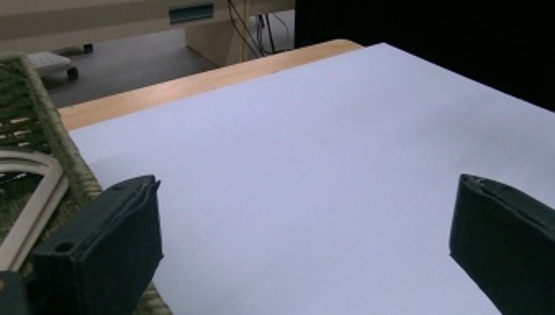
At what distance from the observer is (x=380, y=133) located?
459mm

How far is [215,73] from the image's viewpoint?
603mm

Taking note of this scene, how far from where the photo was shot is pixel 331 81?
0.570 metres

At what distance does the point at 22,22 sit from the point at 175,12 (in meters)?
0.562

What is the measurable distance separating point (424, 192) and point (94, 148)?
36.0cm

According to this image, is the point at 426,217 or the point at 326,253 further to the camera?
the point at 426,217

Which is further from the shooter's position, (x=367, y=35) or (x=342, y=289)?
(x=367, y=35)

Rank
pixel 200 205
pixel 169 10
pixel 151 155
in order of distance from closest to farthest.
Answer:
pixel 200 205 → pixel 151 155 → pixel 169 10

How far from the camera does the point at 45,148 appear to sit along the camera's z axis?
0.326 m

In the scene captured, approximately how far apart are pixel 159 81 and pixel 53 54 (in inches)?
19.96

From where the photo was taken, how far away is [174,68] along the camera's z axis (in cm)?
194.7

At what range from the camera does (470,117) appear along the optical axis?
20.15 inches

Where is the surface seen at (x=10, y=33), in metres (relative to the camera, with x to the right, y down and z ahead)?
(-0.891, -0.412, 1.172)

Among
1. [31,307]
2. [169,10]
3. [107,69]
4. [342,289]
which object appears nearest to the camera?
[31,307]

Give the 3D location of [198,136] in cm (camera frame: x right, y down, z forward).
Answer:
(-9.3, -2.4, 41.9)

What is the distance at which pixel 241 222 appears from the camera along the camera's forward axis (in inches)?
12.60

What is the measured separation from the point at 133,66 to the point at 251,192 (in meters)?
1.831

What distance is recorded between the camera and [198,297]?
0.257 meters

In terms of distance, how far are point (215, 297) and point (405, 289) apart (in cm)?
14.8

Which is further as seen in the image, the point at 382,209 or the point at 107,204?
the point at 382,209

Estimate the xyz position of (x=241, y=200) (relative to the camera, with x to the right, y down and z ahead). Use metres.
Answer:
(-0.035, 0.042, 0.342)

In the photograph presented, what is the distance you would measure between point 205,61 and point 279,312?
77.20 inches

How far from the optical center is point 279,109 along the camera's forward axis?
48.5cm
